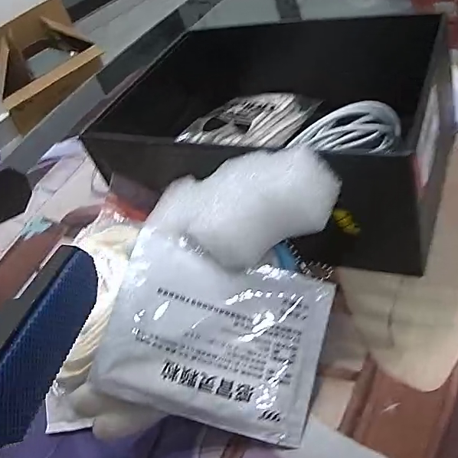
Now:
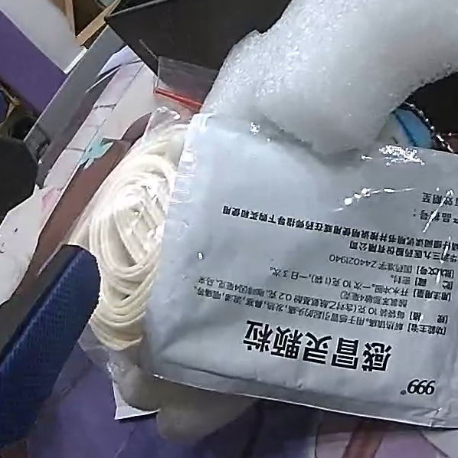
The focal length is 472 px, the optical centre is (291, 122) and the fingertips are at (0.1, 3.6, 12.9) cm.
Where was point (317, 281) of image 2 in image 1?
[211, 342]
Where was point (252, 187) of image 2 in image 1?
[178, 279]
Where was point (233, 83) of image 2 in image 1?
[173, 212]
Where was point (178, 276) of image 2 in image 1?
[124, 327]
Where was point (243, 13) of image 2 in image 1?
[183, 162]
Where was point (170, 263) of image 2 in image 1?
[119, 319]
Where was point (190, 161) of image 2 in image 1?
[139, 256]
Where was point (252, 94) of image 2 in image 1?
[186, 224]
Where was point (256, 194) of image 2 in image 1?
[179, 283]
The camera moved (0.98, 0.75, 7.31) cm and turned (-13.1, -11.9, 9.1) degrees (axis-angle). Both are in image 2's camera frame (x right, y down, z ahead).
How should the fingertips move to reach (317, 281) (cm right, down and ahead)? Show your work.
Match in image 1: (211, 342)
Lens distortion: too large to triangulate
Depth ≈ 10.5 cm
Right of the camera ≈ 0.6 cm
Down from the camera ≈ 3.7 cm
Offset = (right, down, depth) - fingertips = (0.6, 3.7, 10.5) - (0.1, 3.6, 12.9) = (0.5, 0.1, -2.4) cm
Would closing now pinch that exact spot? yes
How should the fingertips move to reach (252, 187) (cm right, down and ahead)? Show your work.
Match in image 1: (178, 279)
Lens distortion: too large to triangulate
Depth ≈ 11.0 cm
Right of the camera = (x - centre x) · depth / focal length = (252 - 291) · 11.0 / 472 = -0.9 cm
Down from the camera = (y - centre y) · depth / focal length = (187 - 122) · 11.0 / 472 = 1.5 cm
Offset = (right, down, depth) - fingertips = (-0.9, 1.5, 11.0) - (0.1, 3.6, 12.9) = (-1.0, -2.1, -1.9) cm
Would closing now pinch that exact spot? no
